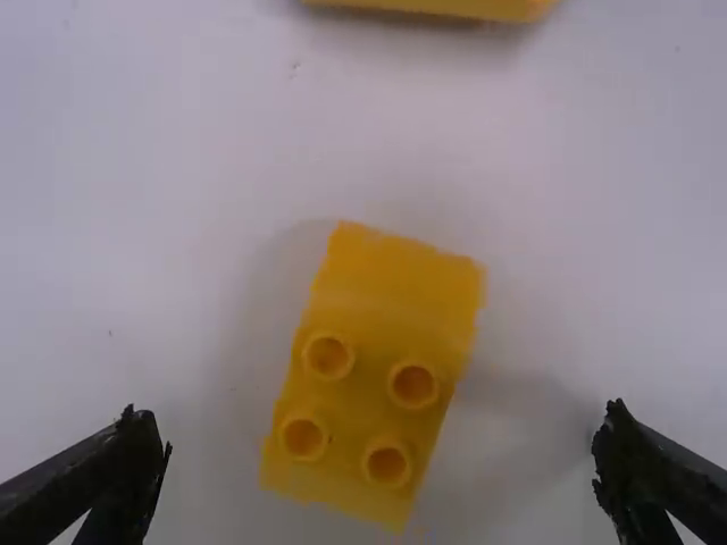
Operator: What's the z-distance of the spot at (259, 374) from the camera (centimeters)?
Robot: 10.6 cm
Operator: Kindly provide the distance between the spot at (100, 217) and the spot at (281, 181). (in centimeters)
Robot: 4.5 cm
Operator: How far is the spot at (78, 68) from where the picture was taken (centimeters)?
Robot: 10.1 cm
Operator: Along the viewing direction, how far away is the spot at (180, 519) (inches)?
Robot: 4.4 in
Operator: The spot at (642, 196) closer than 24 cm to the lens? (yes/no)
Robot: Yes
